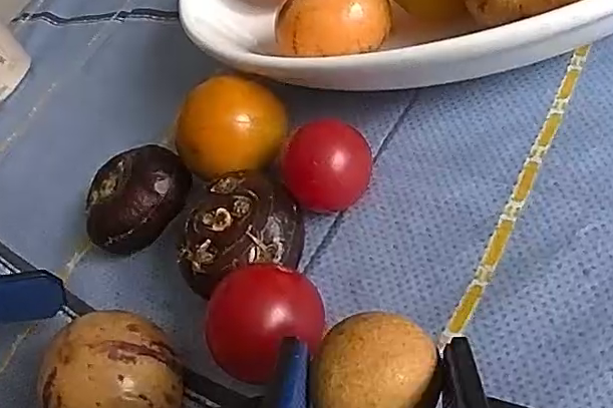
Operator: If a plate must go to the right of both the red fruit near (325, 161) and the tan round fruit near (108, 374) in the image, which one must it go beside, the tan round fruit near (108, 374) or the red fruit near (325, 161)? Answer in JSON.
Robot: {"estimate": "the red fruit"}
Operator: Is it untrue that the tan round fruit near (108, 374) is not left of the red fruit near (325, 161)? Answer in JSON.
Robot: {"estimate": "yes"}
